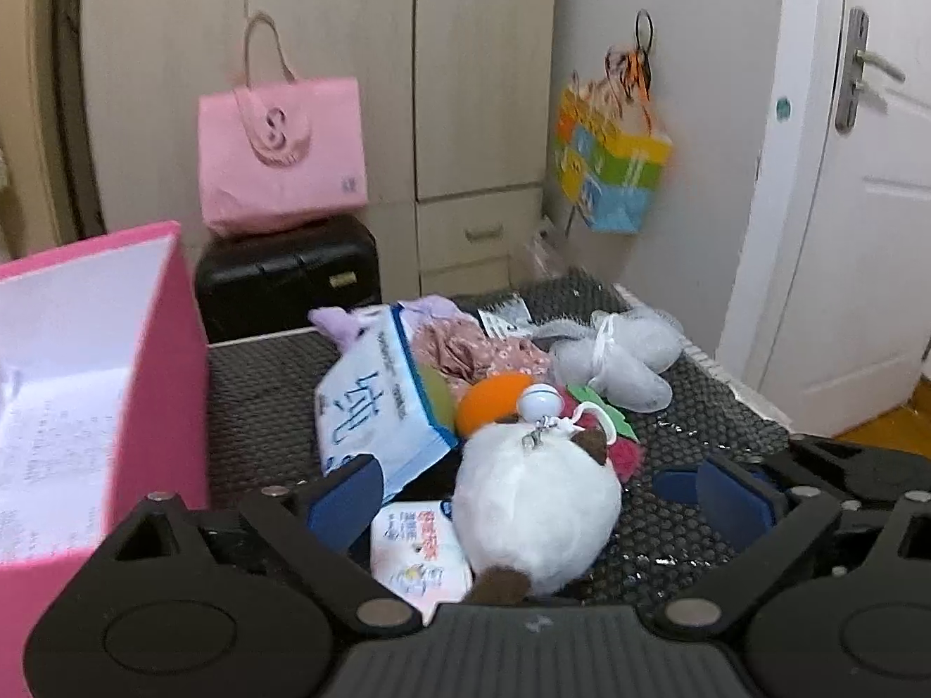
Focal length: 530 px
Input: If one arm comes in from the left edge of the photo and another from the right, which arm is nearer to the pink box located at (84,340), left or right?
Output: left
Input: Would the pink box located at (84,340) sit on the right once the photo is rotated through 180 degrees?
Output: yes
